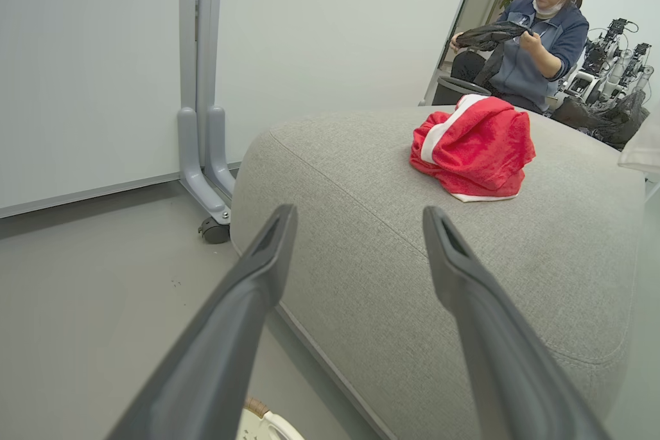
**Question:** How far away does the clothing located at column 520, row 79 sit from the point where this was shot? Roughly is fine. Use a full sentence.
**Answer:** The distance between the lens and the clothing located at column 520, row 79 is 63 inches.

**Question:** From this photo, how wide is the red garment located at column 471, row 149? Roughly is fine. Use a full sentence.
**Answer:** The width across the red garment located at column 471, row 149 works out to 5 inches.

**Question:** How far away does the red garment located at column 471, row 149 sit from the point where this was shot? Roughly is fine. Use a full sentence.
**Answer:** The camera sees the red garment located at column 471, row 149 at a depth of 15 inches.

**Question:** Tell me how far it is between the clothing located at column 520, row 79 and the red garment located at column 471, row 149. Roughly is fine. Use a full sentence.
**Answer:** A straight line from the clothing located at column 520, row 79 to the red garment located at column 471, row 149 would be 60 inches long.

